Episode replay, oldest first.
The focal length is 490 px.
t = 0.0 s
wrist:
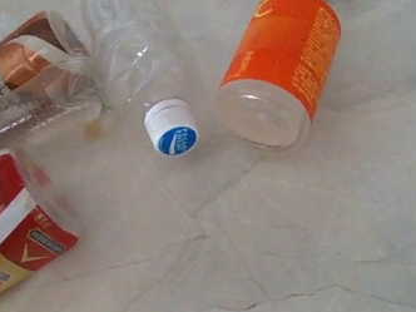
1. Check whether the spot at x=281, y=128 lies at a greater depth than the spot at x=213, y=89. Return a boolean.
False
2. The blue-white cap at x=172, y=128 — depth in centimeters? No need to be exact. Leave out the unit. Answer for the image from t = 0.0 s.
30
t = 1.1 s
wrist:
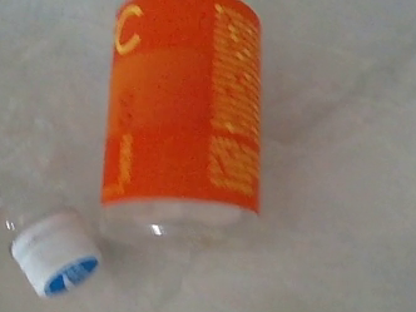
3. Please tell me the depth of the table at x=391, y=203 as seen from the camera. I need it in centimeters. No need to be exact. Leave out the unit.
19
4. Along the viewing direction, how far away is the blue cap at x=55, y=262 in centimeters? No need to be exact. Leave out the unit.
18
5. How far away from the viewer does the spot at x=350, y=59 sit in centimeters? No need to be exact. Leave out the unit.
21
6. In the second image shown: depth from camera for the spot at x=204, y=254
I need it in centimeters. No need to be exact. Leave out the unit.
21
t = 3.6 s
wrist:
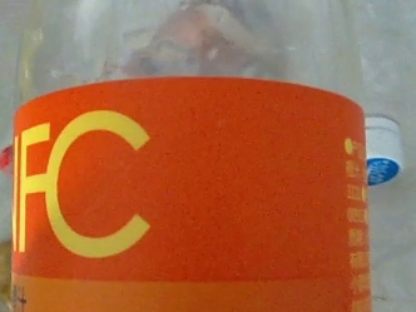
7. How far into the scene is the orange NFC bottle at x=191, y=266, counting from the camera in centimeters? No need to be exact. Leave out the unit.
5
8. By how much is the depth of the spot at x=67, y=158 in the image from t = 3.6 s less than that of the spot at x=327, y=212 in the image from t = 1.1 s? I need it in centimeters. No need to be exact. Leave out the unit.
14
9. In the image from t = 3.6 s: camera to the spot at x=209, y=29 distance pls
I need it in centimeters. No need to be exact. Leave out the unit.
7
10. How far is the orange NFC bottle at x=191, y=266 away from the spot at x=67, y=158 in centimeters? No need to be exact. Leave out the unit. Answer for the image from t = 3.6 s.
2
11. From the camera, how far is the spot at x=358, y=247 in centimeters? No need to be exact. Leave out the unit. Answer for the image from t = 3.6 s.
7
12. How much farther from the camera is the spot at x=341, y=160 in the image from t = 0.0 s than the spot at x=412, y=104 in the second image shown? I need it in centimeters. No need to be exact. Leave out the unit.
11
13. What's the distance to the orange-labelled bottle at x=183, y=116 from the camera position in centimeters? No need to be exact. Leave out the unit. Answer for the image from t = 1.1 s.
16
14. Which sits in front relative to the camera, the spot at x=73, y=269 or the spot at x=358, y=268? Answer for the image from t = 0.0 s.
spot at x=358, y=268
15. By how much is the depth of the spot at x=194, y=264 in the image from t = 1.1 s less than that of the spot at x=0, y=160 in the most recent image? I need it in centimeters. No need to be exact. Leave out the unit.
18
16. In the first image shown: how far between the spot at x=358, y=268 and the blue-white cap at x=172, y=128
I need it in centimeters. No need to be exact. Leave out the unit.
13
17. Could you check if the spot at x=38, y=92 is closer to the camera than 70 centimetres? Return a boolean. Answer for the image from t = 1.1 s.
True
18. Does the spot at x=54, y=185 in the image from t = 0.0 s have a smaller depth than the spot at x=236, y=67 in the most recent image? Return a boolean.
False
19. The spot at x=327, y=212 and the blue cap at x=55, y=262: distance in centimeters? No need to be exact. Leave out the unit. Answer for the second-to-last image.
11
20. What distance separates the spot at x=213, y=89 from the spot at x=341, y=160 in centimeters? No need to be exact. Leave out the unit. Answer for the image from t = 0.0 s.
11
